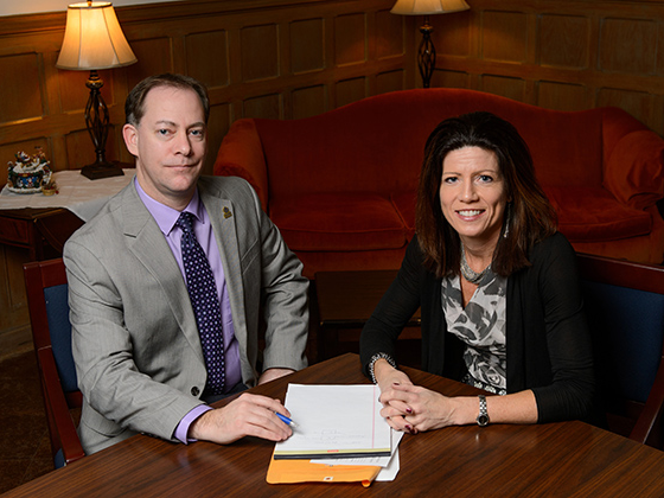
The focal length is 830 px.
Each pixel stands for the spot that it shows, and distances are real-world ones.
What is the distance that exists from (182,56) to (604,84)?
2.59m

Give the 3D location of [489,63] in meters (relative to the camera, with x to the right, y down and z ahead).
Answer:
(1.09, -1.28, 5.77)

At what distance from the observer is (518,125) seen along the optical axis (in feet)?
16.0

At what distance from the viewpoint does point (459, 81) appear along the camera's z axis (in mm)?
6010

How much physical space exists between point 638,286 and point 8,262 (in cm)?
301

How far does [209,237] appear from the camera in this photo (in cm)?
218

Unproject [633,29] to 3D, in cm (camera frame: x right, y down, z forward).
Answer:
(180, -131, 499)

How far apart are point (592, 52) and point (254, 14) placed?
2115 millimetres

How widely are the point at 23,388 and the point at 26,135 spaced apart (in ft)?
3.89

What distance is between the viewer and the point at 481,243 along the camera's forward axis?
2.10 meters

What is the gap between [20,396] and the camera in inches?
143

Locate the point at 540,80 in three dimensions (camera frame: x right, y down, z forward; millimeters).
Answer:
(1383, -1123, 5543)

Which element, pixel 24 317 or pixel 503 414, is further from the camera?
pixel 24 317

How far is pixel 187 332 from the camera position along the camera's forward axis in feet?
6.72

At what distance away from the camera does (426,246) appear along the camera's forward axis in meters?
2.15

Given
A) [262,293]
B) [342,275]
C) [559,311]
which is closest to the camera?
[559,311]

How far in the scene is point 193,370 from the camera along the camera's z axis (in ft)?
6.81

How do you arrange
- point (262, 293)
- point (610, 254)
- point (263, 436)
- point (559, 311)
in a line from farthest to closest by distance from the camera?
point (610, 254) > point (262, 293) > point (559, 311) > point (263, 436)

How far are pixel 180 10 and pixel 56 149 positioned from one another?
3.54ft

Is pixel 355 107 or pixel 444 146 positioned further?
pixel 355 107

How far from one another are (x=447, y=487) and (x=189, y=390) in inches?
32.4

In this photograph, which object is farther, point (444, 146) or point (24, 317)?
point (24, 317)

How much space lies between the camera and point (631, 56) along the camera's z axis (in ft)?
16.5
